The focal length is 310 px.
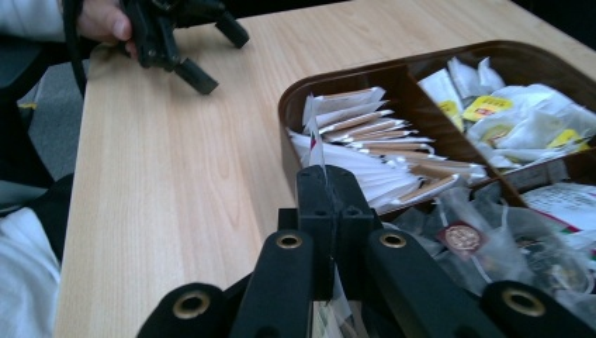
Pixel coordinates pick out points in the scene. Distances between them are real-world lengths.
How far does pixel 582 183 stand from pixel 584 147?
3.1 cm

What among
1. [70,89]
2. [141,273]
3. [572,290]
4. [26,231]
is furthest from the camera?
[70,89]

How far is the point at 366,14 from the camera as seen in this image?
0.438 metres

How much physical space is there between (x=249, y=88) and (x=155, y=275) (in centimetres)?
21.1

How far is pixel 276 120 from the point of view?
30.8cm

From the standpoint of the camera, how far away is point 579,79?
9.86 inches

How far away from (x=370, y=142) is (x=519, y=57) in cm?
17.9

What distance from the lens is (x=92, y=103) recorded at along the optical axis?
0.324 m

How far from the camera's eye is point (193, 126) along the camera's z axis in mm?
302

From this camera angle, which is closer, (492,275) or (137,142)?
(492,275)

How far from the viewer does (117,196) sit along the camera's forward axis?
25.3 cm

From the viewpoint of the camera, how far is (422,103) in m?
0.256

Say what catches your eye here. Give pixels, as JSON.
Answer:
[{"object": "white sachet", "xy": [315, 151]}]

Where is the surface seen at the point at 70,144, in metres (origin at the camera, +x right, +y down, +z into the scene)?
(-0.832, -0.090, 1.114)

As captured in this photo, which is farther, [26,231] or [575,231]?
[26,231]

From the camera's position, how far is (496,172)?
20.1 cm

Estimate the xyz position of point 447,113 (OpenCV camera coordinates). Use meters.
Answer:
(0.127, -0.047, 0.257)

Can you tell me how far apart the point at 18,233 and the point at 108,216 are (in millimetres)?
125
